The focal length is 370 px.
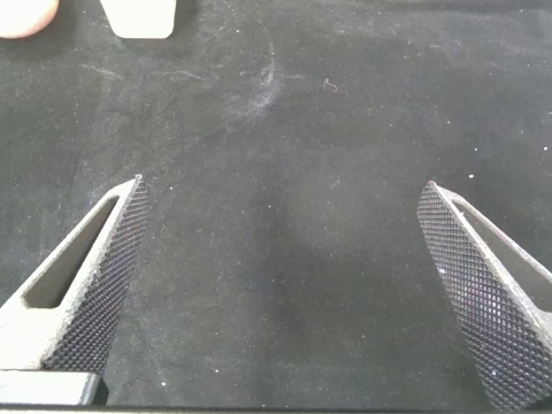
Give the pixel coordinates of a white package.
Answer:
(143, 14)

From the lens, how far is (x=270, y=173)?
215 mm

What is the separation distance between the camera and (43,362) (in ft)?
0.218

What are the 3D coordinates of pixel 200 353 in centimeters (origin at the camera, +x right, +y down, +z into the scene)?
(-3.7, 7.1, 17.8)

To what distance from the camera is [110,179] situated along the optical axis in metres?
0.209

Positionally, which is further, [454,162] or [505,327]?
[454,162]

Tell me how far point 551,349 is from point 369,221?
0.443 feet

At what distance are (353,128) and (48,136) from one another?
0.185m

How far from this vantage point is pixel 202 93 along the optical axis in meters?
0.236

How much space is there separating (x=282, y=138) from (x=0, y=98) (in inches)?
7.14

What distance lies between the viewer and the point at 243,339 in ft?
0.595

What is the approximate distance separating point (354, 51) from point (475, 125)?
92mm

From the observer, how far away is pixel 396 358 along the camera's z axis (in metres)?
0.182

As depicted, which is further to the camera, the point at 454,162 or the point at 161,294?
the point at 454,162

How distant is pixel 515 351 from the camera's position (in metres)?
0.082

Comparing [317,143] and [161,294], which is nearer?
[161,294]

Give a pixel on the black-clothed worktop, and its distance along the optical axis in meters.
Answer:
(292, 127), 0.229 meters

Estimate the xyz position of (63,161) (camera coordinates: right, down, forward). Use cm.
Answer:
(-12.5, -2.7, 21.2)

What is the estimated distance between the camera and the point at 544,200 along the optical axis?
0.218 metres
